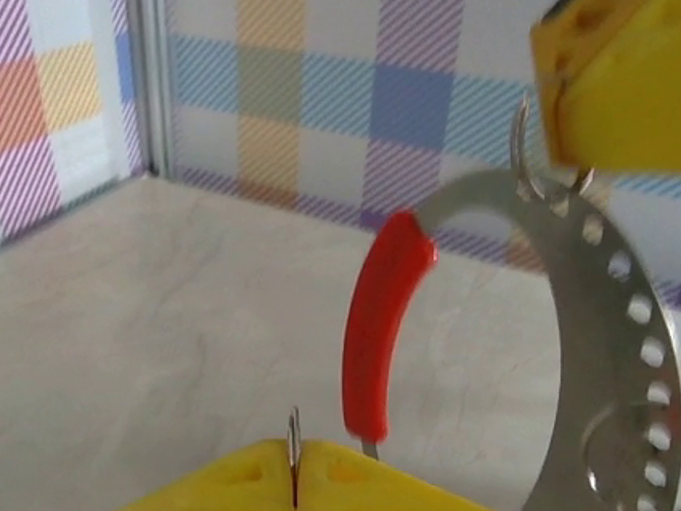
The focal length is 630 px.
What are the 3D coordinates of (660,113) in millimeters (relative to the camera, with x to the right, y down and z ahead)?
(56, -25, 114)

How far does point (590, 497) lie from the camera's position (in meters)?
0.137

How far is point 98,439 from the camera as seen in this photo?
0.409 m

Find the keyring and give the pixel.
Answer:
(595, 312)

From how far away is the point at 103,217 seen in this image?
0.680m

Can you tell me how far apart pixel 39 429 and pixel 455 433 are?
28.3 centimetres

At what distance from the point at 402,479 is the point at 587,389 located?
0.228ft

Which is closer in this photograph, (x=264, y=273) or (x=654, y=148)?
(x=654, y=148)

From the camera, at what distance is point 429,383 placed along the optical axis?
0.486 m

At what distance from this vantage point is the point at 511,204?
0.131m

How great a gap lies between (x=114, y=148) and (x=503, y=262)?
0.498 meters

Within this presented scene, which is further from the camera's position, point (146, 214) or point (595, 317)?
point (146, 214)

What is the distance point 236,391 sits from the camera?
1.512 feet

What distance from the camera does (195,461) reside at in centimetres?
40.1

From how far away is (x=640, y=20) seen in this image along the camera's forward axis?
0.122 metres

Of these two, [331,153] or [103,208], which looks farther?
[331,153]

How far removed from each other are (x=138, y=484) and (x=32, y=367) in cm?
14.9

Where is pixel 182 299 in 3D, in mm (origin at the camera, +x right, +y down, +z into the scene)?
(-142, 40, 557)
